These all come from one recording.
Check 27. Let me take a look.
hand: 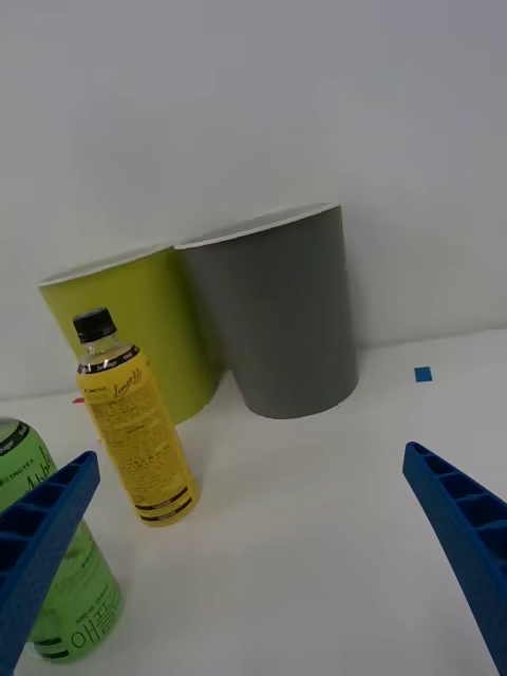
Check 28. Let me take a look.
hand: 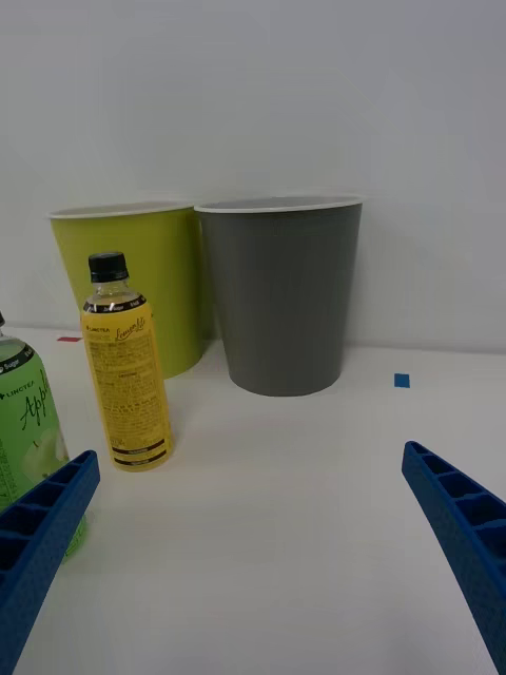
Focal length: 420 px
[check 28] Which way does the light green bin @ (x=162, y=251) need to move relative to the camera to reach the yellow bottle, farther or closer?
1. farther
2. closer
2
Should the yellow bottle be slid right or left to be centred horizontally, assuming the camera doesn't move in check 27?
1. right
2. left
1
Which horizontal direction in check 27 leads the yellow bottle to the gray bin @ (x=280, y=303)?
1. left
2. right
2
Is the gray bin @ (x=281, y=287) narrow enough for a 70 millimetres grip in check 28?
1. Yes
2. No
2
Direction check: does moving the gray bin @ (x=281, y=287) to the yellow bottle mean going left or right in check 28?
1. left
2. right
1
